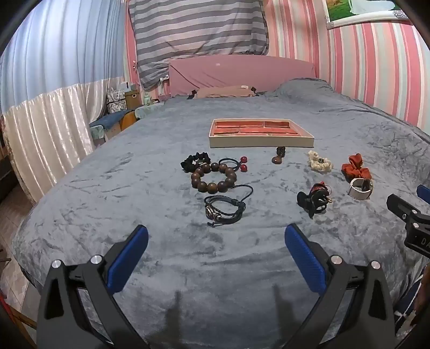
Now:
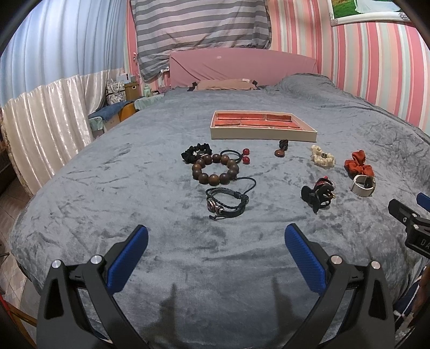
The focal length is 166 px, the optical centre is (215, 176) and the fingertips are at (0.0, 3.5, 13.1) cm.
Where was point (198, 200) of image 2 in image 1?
[197, 207]
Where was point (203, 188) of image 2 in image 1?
[201, 196]
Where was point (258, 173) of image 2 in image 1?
[255, 180]
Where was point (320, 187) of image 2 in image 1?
[315, 192]
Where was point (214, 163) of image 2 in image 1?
[212, 172]
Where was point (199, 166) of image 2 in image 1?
[198, 175]
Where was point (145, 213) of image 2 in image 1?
[146, 220]
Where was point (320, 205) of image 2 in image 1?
[316, 210]
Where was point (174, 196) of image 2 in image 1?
[174, 204]
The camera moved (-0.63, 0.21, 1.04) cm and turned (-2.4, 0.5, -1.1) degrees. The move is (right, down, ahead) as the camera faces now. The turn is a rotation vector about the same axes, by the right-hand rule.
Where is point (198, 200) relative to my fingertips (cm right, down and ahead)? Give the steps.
Same point in image 1: (197, 207)
Lens distortion: small
Without the rotation = (197, 207) rotated by (2.4, -0.5, 1.1) degrees = (195, 200)
Shift in x = 195 - 198 = -3 px, too small to triangulate
Estimated depth ~ 27.2 cm
Right of the camera = (x - centre x) * depth / focal length = (198 - 215) * 27.2 / 166 = -2.8 cm
Down from the camera = (y - centre y) * depth / focal length = (200 - 176) * 27.2 / 166 = 3.9 cm
Offset = (right, down, depth) - fingertips = (-2.8, 3.9, 27.2) - (0.0, 3.5, 13.1) = (-2.8, 0.4, 14.1) cm
Between the fingers? no
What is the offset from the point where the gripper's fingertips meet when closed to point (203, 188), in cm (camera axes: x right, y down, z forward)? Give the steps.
Same point in image 1: (201, 196)
Lens distortion: small
Without the rotation = (201, 196) rotated by (2.4, -0.5, 1.1) degrees = (199, 189)
Shift in x = 199 - 203 = -4 px, too small to triangulate
Estimated depth ~ 29.8 cm
Right of the camera = (x - centre x) * depth / focal length = (203 - 215) * 29.8 / 166 = -2.2 cm
Down from the camera = (y - centre y) * depth / focal length = (188 - 176) * 29.8 / 166 = 2.2 cm
Offset = (right, down, depth) - fingertips = (-2.2, 2.2, 29.8) - (0.0, 3.5, 13.1) = (-2.2, -1.3, 16.7) cm
Between the fingers? no
